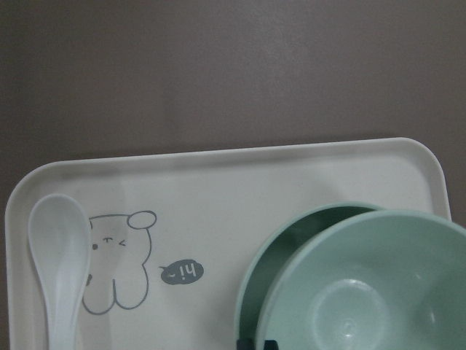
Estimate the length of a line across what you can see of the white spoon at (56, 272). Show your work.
True size ≈ 2.9 cm
Endpoints: (37, 273), (87, 271)
Size in pixels = √((87 - 37)² + (273 - 271)²) = 50 px
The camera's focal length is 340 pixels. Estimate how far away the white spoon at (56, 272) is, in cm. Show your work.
Depth = focal length × true size / size in pixels = 340 × 2.9 / 50 = 19.7 cm
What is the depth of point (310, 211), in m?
0.249
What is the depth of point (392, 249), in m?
0.189
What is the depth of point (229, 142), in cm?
24.9
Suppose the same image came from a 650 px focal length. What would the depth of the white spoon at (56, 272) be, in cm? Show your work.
Depth = focal length × true size / size in pixels = 650 × 2.9 / 50 = 37.7 cm
